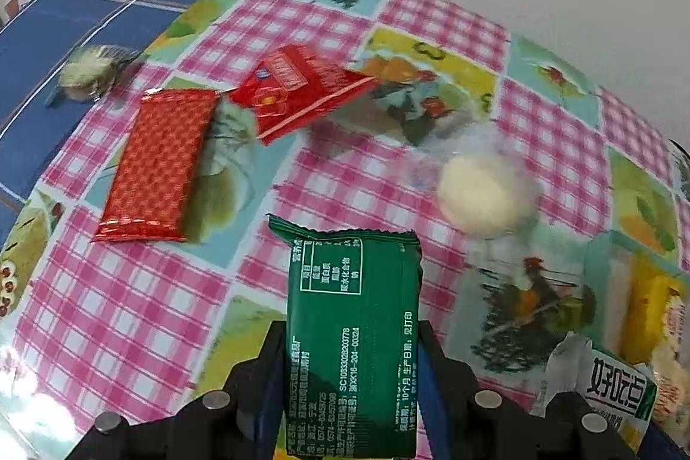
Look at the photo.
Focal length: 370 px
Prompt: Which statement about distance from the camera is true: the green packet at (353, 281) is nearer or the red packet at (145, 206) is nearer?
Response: The green packet is nearer

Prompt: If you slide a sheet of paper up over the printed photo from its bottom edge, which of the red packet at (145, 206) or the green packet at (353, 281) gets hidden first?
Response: The green packet

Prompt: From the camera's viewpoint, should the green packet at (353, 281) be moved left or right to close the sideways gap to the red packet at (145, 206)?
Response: Left

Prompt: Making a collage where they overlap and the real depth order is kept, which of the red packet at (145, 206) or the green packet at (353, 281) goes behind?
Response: The red packet

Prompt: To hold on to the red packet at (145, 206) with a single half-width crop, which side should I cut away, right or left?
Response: Right

